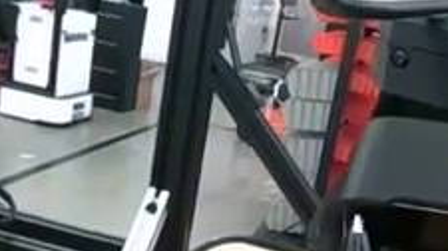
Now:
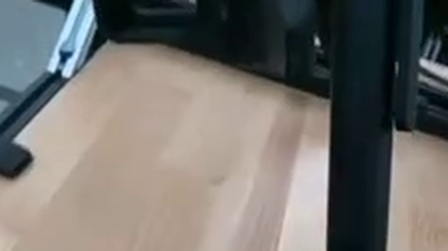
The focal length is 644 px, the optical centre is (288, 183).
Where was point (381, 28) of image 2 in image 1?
moved
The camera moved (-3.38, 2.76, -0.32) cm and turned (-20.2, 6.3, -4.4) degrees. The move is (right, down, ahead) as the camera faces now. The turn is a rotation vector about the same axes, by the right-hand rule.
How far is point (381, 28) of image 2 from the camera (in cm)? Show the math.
Match in image 1: it moved, so can't triangulate
Estimated depth ≈ 10.2 cm
